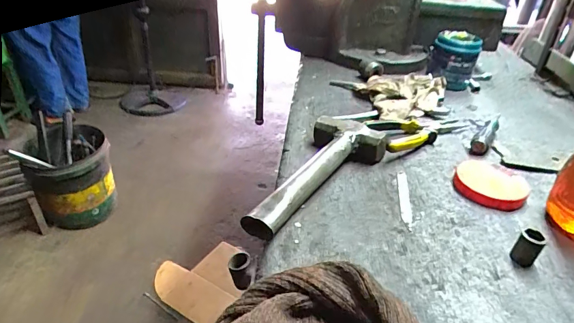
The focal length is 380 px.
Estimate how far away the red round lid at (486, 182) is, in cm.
50.2
